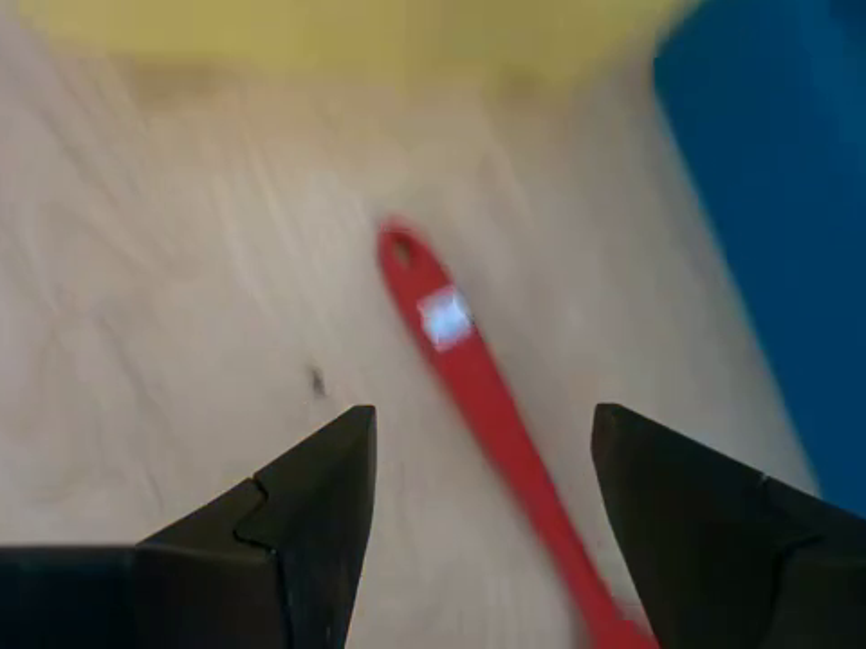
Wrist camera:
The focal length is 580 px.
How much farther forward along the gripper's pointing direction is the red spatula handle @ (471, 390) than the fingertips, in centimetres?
approx. 6.2 cm
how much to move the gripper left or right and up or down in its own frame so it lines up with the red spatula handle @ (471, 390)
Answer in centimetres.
right: 0.3 cm, down: 2.4 cm
